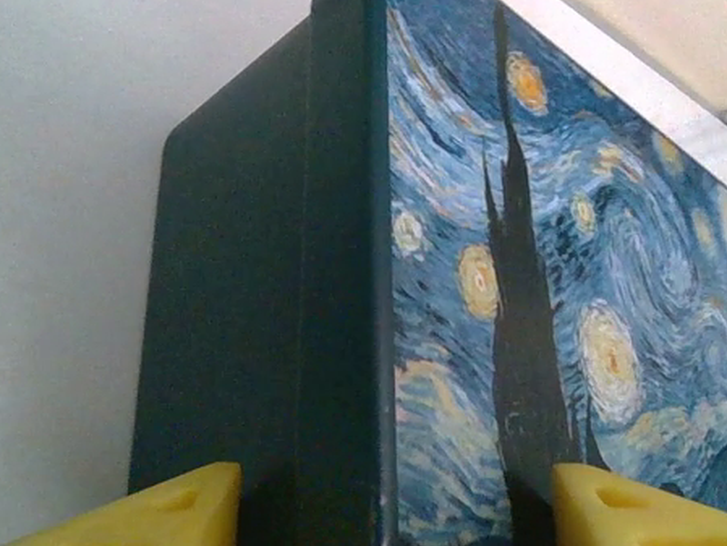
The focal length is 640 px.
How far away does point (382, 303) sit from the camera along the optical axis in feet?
0.255

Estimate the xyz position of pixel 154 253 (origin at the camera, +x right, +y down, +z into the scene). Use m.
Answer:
(-0.045, -0.004, 0.140)

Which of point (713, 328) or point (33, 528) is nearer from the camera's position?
point (33, 528)

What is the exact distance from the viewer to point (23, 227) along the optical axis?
125mm

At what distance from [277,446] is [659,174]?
11.8cm

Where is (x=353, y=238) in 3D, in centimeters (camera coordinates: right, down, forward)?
(-0.1, -0.4, 8.2)

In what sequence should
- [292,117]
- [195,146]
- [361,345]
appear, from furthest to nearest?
[195,146]
[292,117]
[361,345]

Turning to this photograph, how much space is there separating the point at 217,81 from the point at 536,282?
10.5cm

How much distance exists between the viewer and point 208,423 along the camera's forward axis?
0.104 metres

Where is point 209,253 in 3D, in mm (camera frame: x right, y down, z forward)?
(-28, -4, 117)

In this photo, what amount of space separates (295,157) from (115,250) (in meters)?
0.057

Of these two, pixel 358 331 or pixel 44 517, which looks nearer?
pixel 358 331

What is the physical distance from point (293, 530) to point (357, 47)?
0.216ft

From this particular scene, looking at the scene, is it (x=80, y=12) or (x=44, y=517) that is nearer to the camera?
(x=44, y=517)

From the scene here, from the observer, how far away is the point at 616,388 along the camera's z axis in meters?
0.113

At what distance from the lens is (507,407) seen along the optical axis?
0.089 m

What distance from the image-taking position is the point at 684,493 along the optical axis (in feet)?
0.394

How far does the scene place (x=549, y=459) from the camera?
0.306ft

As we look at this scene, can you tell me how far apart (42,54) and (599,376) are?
0.424 feet

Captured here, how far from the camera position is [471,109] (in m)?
0.103

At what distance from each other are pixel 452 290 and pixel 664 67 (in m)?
0.519

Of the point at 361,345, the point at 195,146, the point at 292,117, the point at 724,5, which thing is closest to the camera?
the point at 361,345

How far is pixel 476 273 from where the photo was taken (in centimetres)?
9.2
